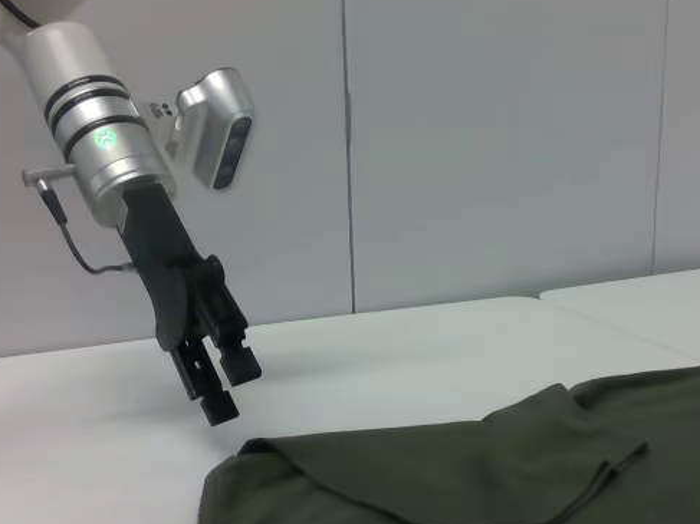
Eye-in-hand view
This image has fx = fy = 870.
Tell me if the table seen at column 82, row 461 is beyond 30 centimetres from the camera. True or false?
True

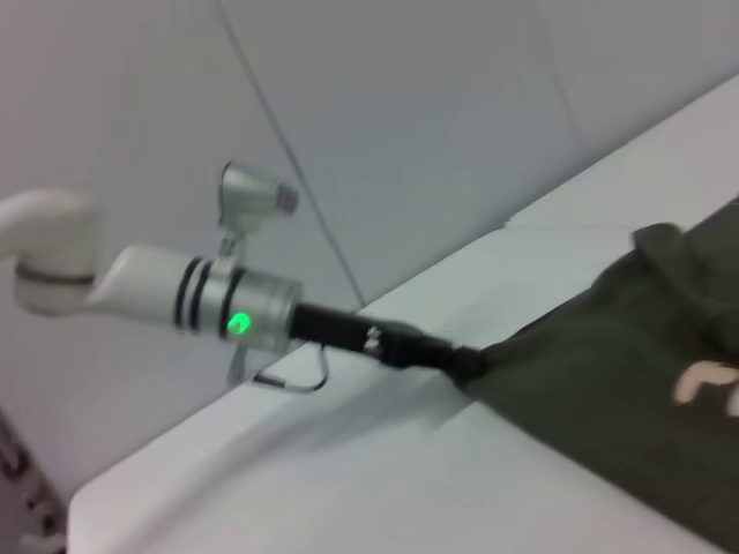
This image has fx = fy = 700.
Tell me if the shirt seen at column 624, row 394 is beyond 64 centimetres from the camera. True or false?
False

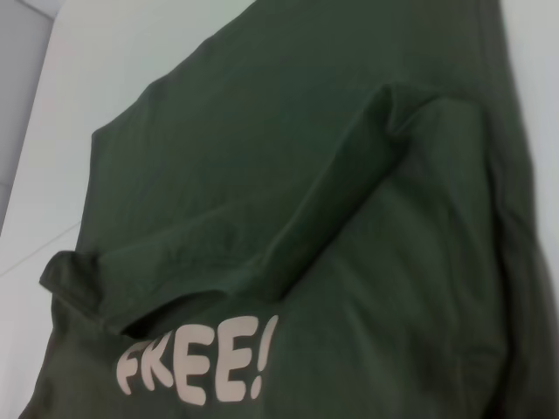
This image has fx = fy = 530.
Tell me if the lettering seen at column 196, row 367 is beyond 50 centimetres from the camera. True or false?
False

